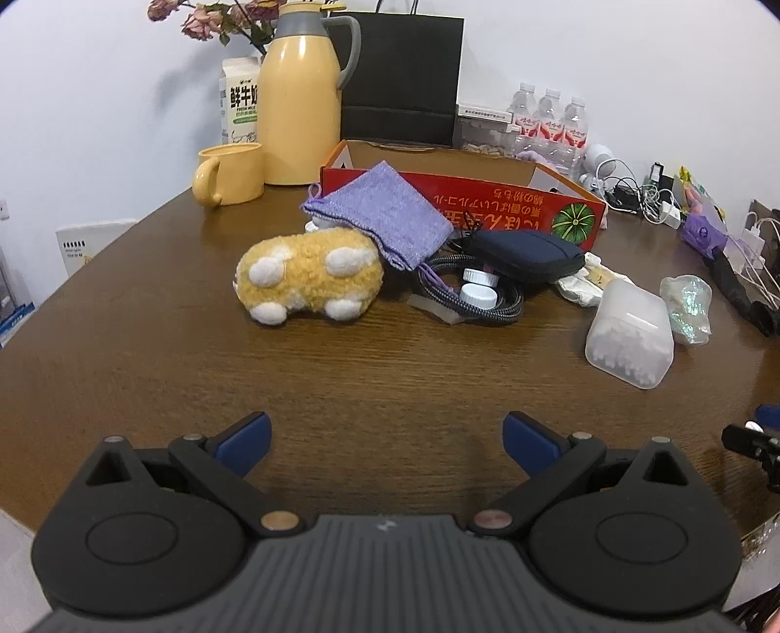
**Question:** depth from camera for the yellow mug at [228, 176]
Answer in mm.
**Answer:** Depth: 429 mm.

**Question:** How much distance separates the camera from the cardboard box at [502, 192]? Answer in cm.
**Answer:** Roughly 35.2 cm.

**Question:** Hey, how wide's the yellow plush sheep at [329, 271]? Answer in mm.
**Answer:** My estimate is 50 mm.

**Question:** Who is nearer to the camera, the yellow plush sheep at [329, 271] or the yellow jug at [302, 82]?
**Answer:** It looks like the yellow plush sheep is nearer.

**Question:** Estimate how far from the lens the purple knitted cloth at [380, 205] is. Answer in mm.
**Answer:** Around 299 mm.

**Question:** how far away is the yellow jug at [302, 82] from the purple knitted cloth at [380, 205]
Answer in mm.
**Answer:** 313 mm

